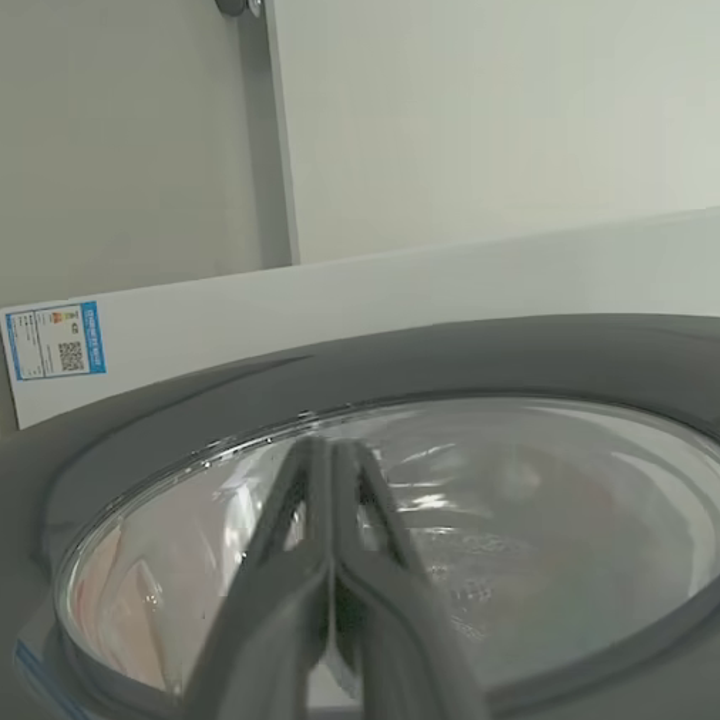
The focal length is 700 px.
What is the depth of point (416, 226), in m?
1.06
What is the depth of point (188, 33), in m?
1.04
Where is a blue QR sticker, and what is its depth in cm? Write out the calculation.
Location: (53, 340)
Edges: (50, 307), (58, 377)
Size in the image = sqrt((58 - 50)^2 + (377 - 307)^2) = 70 px
Physical size ≈ 6.4 cm
Distance from the camera = focal length * physical size / size in the image = 700 * 6.4 / 70 = 64.0 cm
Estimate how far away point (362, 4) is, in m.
1.04
